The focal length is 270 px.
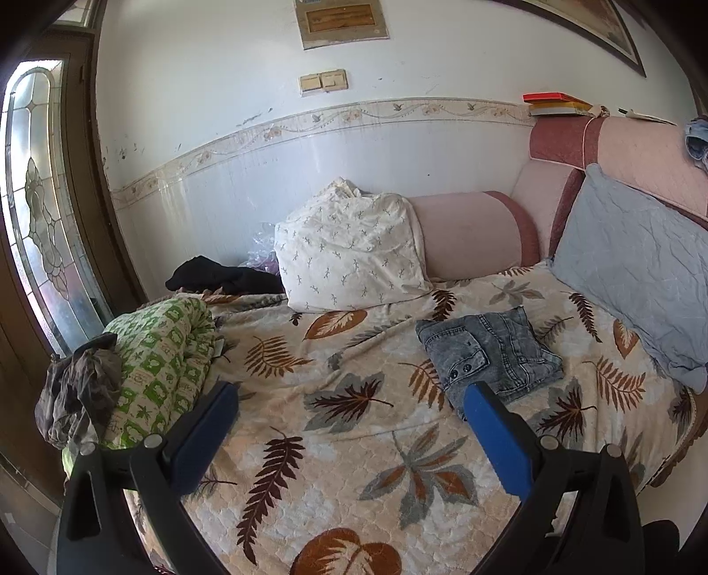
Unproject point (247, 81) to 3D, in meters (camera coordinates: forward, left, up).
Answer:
(0.695, 0.375, 0.823)

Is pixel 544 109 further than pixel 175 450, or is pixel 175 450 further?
pixel 544 109

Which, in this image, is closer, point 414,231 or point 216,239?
point 414,231

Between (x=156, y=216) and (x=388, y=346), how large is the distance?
110.5 cm

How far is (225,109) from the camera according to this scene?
74.6cm

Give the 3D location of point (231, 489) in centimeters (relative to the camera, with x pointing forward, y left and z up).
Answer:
(29.2, 16.7, -26.2)

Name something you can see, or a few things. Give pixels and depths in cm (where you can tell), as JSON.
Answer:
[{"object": "leaf-patterned bedspread", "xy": [354, 442], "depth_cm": 35.8}, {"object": "green rolled blanket", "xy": [159, 354], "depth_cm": 37.6}, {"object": "white pillow", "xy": [350, 252], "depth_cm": 66.2}, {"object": "grey pillow", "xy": [637, 274]}]

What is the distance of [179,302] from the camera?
19.70 inches

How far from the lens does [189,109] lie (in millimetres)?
722

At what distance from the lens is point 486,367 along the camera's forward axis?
36.7 cm

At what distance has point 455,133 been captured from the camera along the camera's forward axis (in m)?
0.807

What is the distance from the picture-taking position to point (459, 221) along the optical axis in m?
0.737

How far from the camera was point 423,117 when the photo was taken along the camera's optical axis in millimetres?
785

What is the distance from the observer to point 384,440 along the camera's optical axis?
35.4 cm

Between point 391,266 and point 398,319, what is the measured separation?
13.1 centimetres

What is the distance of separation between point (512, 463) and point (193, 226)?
3.928ft

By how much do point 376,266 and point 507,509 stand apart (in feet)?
1.868

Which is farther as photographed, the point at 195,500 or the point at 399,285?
the point at 399,285
